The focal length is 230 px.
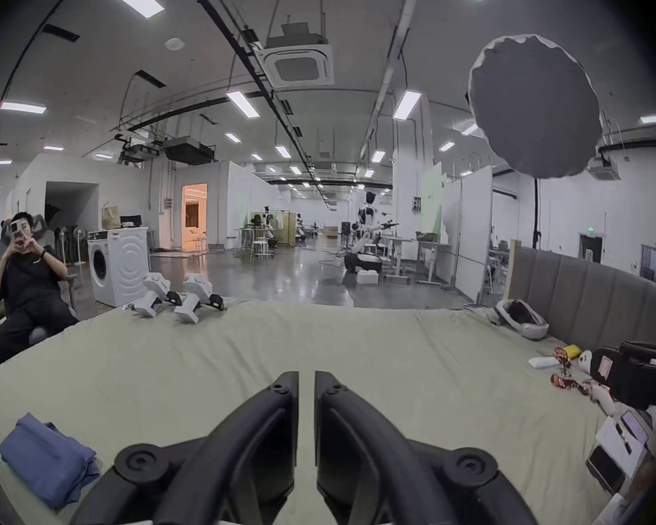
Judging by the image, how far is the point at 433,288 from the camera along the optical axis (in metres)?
3.475

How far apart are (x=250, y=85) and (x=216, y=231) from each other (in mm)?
4500

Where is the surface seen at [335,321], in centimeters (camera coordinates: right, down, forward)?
(2.9, 22.7, 84.7)

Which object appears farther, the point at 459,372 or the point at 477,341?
the point at 477,341

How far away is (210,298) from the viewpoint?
0.842m

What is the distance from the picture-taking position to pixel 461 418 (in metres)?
0.342

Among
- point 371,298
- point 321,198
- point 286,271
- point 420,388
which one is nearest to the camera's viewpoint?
point 420,388

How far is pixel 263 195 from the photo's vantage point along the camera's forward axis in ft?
24.277

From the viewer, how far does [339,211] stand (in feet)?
24.135

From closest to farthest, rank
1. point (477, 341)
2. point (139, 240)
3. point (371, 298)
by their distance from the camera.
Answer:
point (477, 341), point (139, 240), point (371, 298)

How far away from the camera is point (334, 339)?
0.697 m

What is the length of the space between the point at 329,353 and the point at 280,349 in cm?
14.3

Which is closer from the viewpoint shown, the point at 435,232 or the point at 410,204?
the point at 435,232

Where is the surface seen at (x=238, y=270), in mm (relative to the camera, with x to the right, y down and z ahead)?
(-1764, 144, 4203)

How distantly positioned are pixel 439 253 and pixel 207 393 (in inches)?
176.64

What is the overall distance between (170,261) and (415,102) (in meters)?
6.729

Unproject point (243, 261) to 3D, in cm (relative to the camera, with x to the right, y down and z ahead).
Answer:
(-202.5, -4.4, 513.2)

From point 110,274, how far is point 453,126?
860.1cm

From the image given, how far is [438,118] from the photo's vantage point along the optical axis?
217.80 inches

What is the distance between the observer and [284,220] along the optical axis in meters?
7.069

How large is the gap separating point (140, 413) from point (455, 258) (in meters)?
3.974

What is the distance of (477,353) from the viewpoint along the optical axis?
599mm

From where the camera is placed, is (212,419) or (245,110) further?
(245,110)
